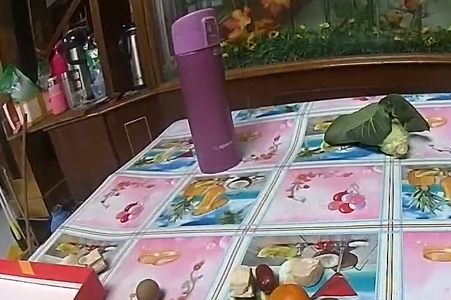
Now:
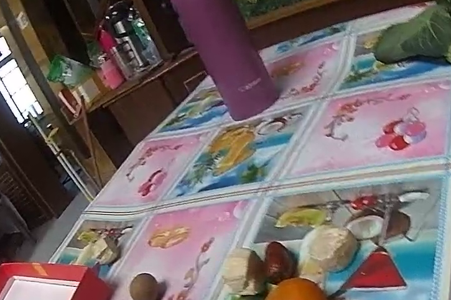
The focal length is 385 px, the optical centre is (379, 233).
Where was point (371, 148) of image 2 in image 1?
[325, 209]
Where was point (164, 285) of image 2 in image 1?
[163, 291]
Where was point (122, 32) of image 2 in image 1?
[74, 59]
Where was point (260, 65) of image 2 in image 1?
[232, 130]
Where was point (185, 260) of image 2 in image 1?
[180, 275]
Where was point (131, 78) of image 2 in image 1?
[75, 108]
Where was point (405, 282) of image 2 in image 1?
[356, 293]
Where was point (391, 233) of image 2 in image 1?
[344, 265]
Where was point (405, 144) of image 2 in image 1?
[350, 209]
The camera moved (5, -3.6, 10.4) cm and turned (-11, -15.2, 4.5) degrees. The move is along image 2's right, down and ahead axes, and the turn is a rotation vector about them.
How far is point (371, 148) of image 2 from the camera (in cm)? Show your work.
Same point in image 1: (325, 209)
Lens distortion: small
Corrected for the turn = (325, 209) rotated by (11, 15.2, -4.5) degrees = (423, 133)
Disparity in x = 423 − 371 = 52 px
Pixels from centre = 423 − 379 = 44 px
Depth = (focal length × move right − pixels from centre × move ahead) ÷ disparity = (385 × 5 − 44 × 10.4) ÷ 52 = (1925 − 457.6) ÷ 52 = 1467.4 ÷ 52 = 28.2 cm
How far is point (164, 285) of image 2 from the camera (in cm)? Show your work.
Same point in image 1: (163, 291)
Lens distortion: too large to triangulate
Depth ≈ 24.4 cm
